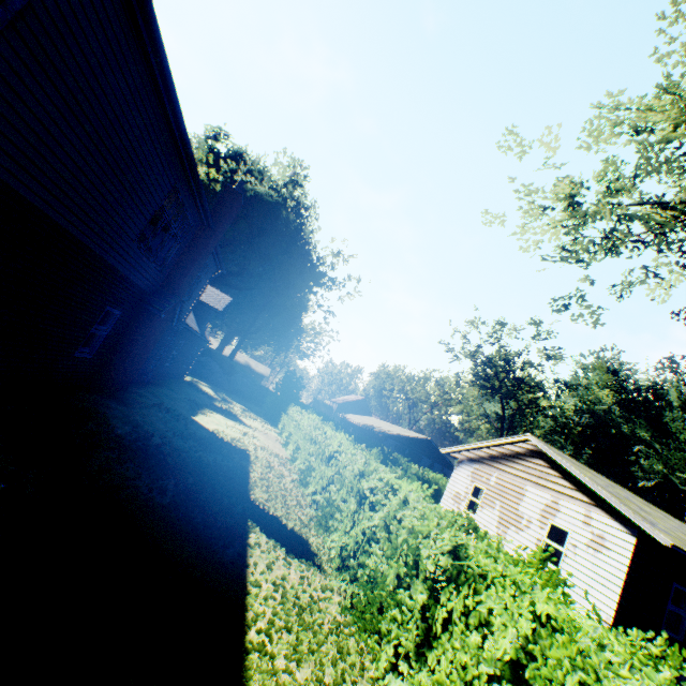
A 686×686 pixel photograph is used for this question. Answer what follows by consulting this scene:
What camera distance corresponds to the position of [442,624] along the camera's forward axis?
6.33 m

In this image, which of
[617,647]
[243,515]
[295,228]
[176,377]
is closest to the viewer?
[617,647]

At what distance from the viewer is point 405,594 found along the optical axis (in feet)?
17.2

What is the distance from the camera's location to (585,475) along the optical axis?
13523mm

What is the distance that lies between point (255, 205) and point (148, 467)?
135 ft

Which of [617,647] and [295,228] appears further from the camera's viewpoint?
[295,228]

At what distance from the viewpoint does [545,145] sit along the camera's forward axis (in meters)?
7.15

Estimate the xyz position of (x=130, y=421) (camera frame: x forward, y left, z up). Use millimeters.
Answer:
(9680, 6004, -2223)

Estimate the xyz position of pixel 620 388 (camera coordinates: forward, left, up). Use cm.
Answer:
(6100, -4928, -810)

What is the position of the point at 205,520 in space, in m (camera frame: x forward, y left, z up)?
(6.73, 2.70, -3.48)

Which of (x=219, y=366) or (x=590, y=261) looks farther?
(x=219, y=366)

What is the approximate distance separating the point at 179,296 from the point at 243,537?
29.1 ft

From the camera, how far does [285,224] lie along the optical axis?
4794 centimetres

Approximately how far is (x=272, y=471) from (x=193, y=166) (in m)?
10.4

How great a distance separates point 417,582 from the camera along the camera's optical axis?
17.3ft

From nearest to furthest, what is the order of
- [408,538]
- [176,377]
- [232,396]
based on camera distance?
[408,538], [176,377], [232,396]

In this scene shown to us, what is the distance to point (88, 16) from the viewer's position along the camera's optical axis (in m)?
4.78

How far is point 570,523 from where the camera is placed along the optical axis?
43.5 feet

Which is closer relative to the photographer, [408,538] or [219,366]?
[408,538]

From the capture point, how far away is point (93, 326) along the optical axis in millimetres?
9438

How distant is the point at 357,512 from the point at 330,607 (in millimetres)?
2592

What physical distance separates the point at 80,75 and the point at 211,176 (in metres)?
43.0

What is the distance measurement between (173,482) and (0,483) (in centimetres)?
344
